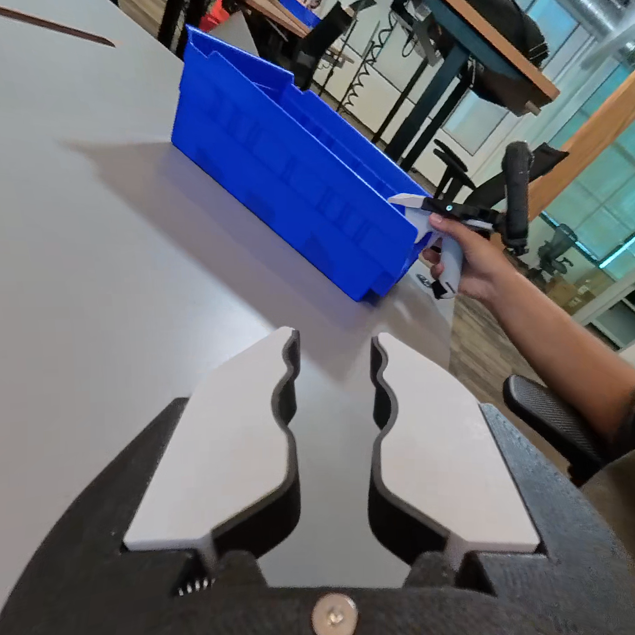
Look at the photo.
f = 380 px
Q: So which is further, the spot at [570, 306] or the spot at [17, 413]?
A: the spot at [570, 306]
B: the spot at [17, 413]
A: A
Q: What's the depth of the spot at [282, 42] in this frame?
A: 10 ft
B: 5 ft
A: A
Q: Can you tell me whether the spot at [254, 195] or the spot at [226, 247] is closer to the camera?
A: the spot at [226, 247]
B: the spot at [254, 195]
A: A
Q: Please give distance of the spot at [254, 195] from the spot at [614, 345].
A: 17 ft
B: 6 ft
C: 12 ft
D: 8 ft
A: A
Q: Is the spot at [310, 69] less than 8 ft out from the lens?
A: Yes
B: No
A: B
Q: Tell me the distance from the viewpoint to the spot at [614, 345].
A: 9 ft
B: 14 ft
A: B
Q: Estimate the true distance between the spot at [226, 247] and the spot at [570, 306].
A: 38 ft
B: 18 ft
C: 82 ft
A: B
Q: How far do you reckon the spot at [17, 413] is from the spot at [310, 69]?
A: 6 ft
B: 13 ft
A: B
